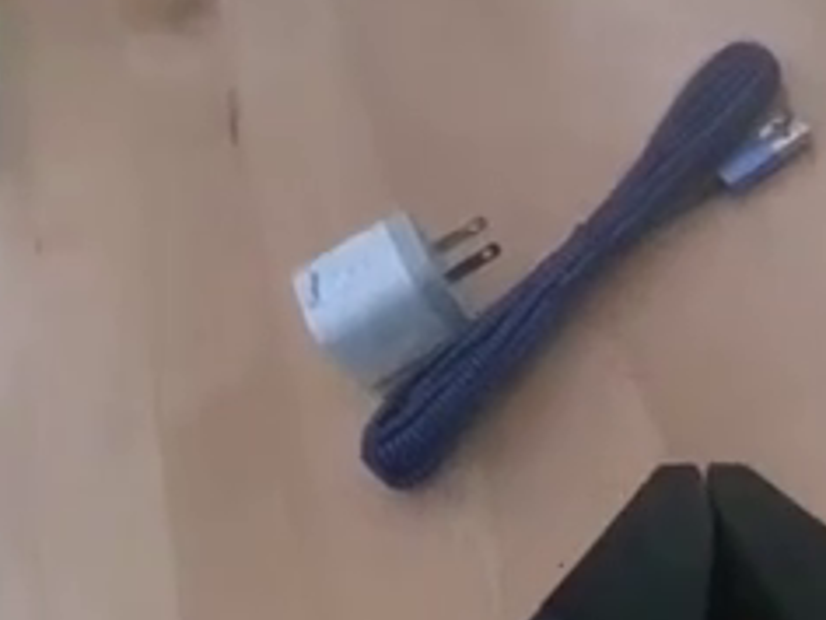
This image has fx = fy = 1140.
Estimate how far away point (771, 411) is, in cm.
28.1
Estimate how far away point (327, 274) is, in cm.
31.6
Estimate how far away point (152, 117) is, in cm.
44.8
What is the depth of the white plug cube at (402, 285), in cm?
31.8
